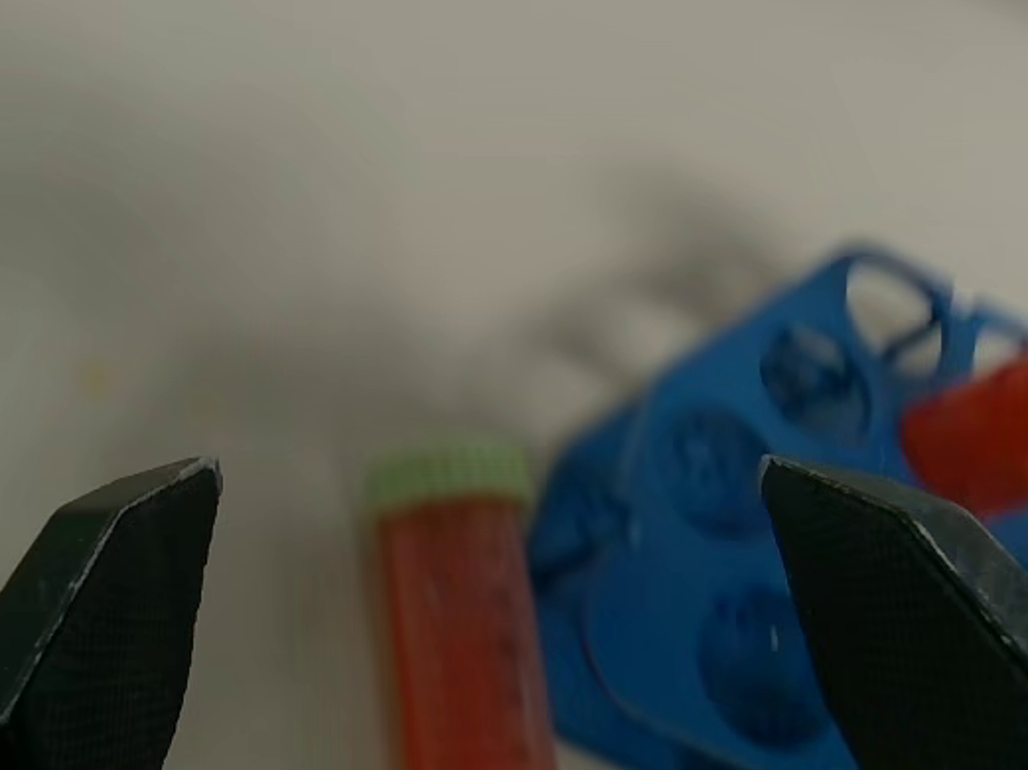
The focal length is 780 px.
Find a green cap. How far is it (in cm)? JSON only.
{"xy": [480, 464], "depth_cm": 14.9}
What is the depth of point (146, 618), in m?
0.076
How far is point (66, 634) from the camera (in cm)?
6.2
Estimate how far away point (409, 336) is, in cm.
18.8
